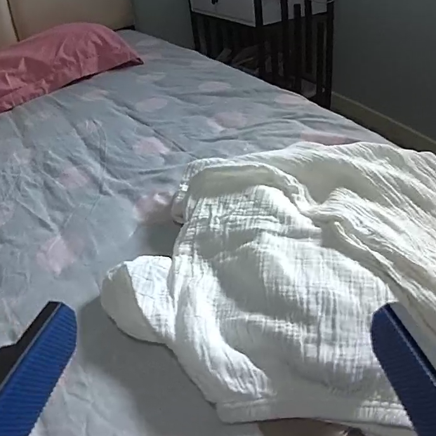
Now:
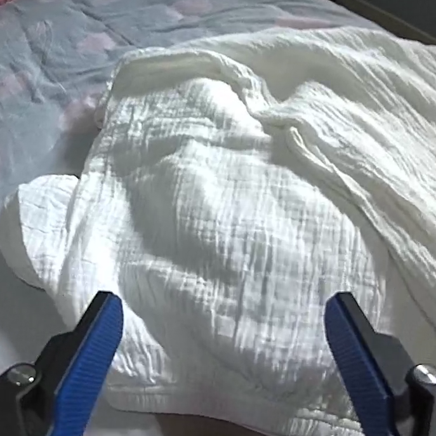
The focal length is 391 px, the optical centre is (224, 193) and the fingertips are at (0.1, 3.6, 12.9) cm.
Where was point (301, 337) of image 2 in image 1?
[361, 351]
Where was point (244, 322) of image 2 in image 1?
[323, 347]
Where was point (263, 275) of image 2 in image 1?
[331, 316]
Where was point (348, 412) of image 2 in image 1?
[394, 398]
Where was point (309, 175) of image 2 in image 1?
[351, 254]
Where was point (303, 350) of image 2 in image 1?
[364, 359]
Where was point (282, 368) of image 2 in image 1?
[352, 371]
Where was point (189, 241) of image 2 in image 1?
[277, 300]
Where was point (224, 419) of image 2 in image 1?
[313, 418]
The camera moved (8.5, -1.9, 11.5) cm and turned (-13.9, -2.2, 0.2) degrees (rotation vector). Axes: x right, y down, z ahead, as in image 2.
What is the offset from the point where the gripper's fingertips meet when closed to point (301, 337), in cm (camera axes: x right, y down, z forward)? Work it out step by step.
Same point in image 1: (361, 351)
Lens distortion: too large to triangulate
Estimated depth ≈ 19.8 cm
Right of the camera ≈ 4.2 cm
Down from the camera ≈ 7.8 cm
From the fingertips = (right, down, depth) − fingertips = (4.2, 7.8, 19.8) − (0.1, 3.6, 12.9) = (4.1, 4.2, 6.9) cm
Would the fingertips close on that exact spot? no
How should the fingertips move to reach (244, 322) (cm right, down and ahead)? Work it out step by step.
Same point in image 1: (323, 347)
Lens distortion: too large to triangulate
Estimated depth ≈ 21.0 cm
Right of the camera ≈ 1.1 cm
Down from the camera ≈ 7.2 cm
From the fingertips = (right, down, depth) − fingertips = (1.1, 7.2, 21.0) − (0.1, 3.6, 12.9) = (1.0, 3.6, 8.1) cm
Would the fingertips close on that exact spot? no
